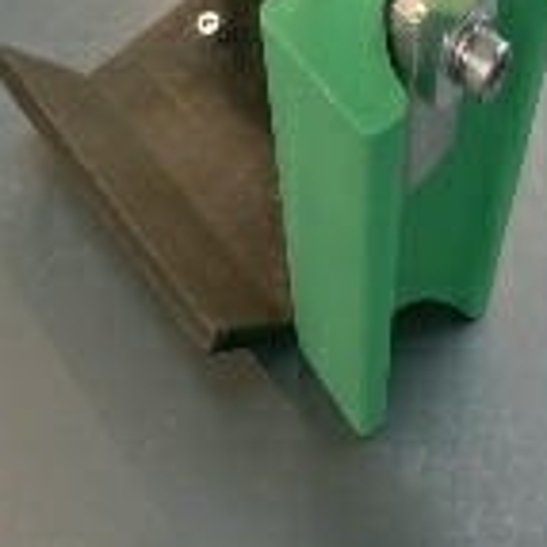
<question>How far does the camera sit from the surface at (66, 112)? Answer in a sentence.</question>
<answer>The camera is 20.8cm from the surface at (66, 112).</answer>
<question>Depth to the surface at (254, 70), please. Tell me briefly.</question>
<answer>Close to 24.1cm.</answer>
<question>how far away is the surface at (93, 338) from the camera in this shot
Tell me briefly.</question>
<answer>Close to 20.8cm.</answer>
